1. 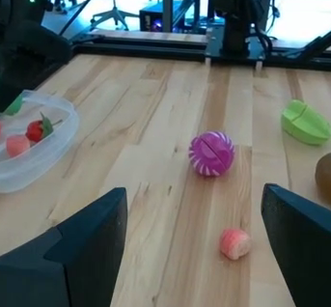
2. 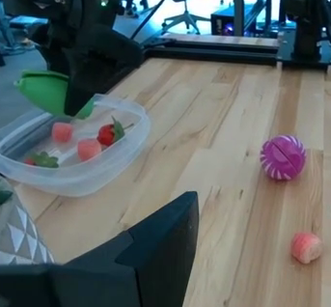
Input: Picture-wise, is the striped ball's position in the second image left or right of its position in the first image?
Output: right
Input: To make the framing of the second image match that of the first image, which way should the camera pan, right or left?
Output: right
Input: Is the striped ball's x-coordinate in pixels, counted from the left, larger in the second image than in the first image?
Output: yes
